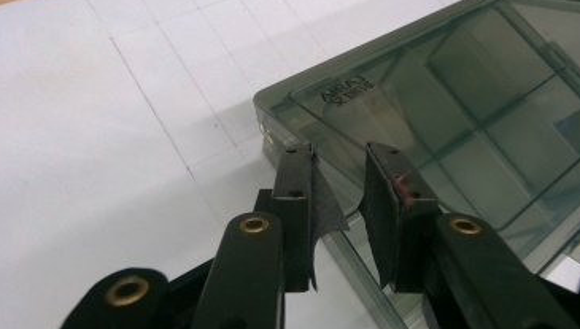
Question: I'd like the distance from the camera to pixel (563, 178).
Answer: 18.3 cm.

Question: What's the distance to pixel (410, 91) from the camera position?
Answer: It's about 19.8 cm away.

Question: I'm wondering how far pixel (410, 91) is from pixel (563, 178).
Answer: Best guess: 9.6 cm.

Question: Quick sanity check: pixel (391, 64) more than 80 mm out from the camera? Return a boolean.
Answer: true

